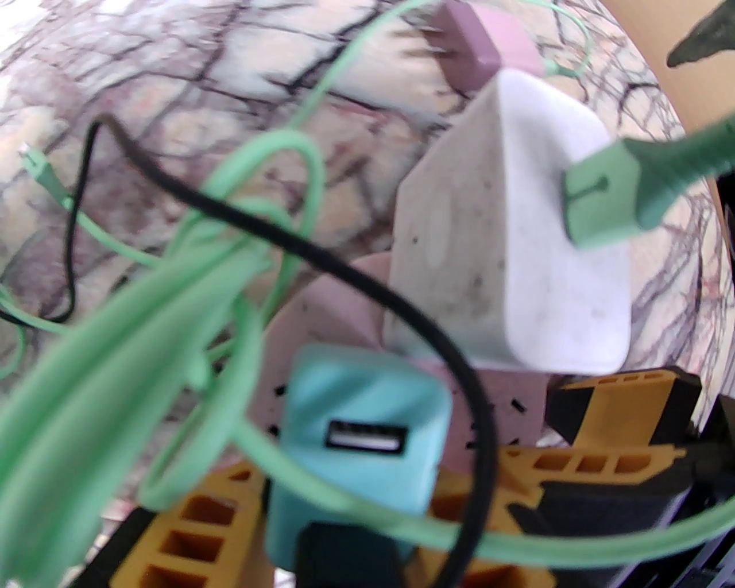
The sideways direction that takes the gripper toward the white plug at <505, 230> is right.
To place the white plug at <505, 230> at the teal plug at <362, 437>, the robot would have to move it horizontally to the left in the image.
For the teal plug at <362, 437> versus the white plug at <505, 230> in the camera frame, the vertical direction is down.
